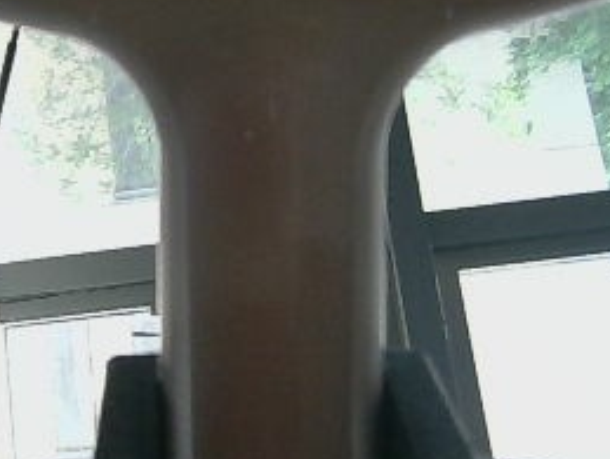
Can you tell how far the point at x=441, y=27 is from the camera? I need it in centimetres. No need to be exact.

The point at x=441, y=27 is at a depth of 17 cm.

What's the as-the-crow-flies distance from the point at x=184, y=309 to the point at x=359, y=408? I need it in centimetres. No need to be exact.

The direct distance between the point at x=184, y=309 and the point at x=359, y=408 works out to 3 cm.

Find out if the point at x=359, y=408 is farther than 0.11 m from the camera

yep

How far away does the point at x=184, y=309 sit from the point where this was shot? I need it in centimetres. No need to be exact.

Seen from the camera, the point at x=184, y=309 lies at a depth of 16 cm.

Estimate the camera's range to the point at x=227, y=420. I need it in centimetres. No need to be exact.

The distance between the lens and the point at x=227, y=420 is 15 cm.

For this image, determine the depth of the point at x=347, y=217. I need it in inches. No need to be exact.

The point at x=347, y=217 lies at roughly 6 in from the camera.

